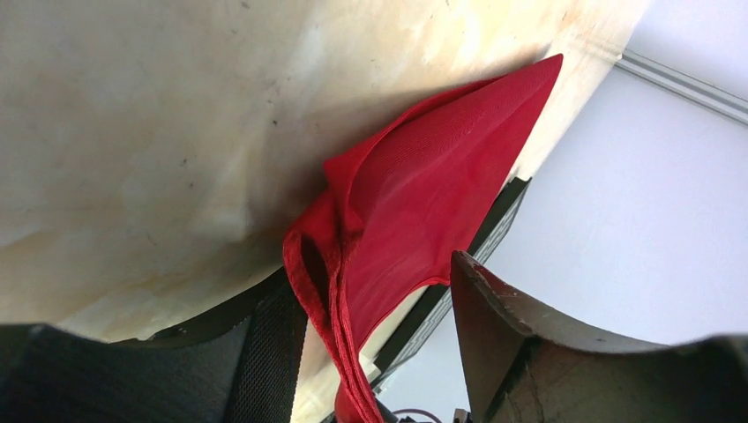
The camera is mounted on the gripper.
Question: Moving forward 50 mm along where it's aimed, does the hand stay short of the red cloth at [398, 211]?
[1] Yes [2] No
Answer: 2

